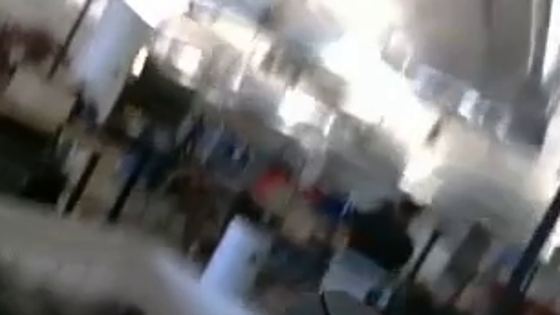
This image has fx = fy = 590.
[INFO] closer one (the spot at (x=226, y=74), the spot at (x=68, y=103)): spot at (x=68, y=103)
[INFO] distance from camera to the spot at (x=2, y=101) (meters): 3.34
[INFO] greater camera distance (the spot at (x=24, y=92), the spot at (x=319, y=70)): spot at (x=319, y=70)
[INFO] nearer of the spot at (x=8, y=54) and the spot at (x=317, y=127): spot at (x=8, y=54)
